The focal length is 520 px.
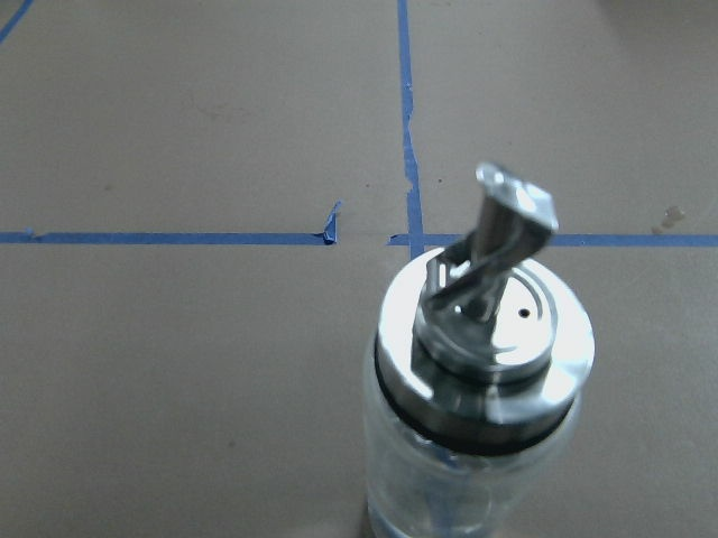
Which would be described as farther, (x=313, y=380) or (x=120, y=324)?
(x=120, y=324)

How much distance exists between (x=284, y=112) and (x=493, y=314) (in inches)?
14.41

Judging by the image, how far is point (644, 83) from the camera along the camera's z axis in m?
0.466

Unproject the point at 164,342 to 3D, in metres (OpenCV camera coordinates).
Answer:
(-0.116, 0.045, 0.308)

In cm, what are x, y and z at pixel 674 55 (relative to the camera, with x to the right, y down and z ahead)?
(30.0, -20.3, 49.3)

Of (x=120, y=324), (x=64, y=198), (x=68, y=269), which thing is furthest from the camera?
(x=64, y=198)

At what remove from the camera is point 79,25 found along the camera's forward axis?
52.6 cm

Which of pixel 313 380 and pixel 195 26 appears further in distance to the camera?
pixel 195 26

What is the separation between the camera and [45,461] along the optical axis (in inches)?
10.48

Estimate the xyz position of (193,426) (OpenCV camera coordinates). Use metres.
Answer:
(-0.089, 0.085, 0.277)

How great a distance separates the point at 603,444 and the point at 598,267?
0.120 metres

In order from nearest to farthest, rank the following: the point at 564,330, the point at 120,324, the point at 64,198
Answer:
the point at 564,330
the point at 120,324
the point at 64,198

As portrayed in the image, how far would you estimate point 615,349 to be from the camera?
1.002 ft

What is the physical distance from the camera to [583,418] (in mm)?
280

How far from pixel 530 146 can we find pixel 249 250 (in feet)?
0.774

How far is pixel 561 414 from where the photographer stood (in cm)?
11.9

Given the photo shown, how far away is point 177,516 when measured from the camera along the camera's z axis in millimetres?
251

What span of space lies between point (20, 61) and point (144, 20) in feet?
0.403

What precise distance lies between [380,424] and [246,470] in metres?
0.153

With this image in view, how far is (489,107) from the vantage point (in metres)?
0.445

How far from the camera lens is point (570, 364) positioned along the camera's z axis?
0.118 m

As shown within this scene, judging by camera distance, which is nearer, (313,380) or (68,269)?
(313,380)

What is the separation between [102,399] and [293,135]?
9.57 inches
